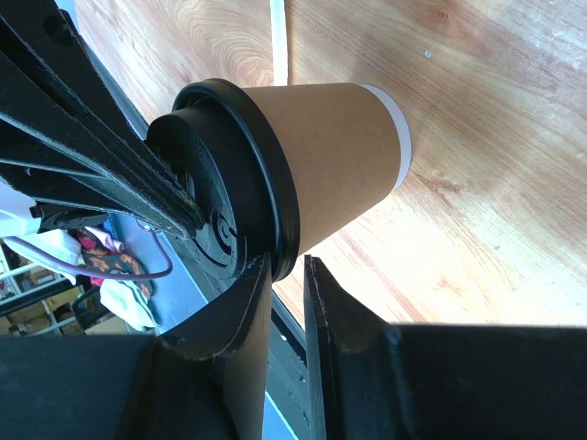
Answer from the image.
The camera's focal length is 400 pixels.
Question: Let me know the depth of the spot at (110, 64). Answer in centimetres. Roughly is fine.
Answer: Approx. 53 centimetres.

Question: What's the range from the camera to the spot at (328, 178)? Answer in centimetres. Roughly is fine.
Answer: Approx. 15 centimetres.

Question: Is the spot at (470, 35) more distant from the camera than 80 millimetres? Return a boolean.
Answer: True

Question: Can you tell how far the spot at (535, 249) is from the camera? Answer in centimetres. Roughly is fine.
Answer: Approx. 16 centimetres.

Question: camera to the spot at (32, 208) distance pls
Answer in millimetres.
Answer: Approx. 423 millimetres.

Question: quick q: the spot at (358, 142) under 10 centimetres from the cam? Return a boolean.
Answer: False

